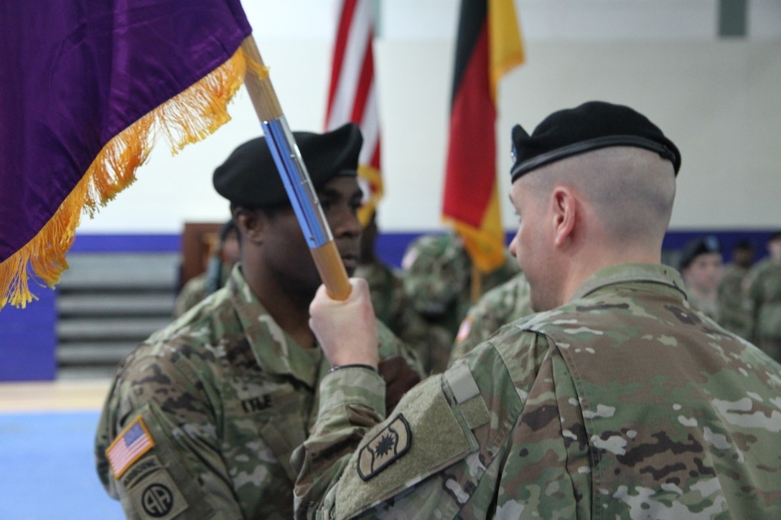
[INFO] point-to-point distance the black beret at column 586, row 135–the black wristband at column 352, row 367: 44 cm
[INFO] estimated depth of the black beret at column 586, row 135: 166 cm
[INFO] the black wristband at column 352, row 367 distance from lens: 173 cm
[INFO] camera-to-pixel column 700, row 388 distance: 153 cm
[INFO] pixel column 547, row 439 observed depth: 150 cm
[INFO] pixel column 595, row 227 z-depth: 165 cm
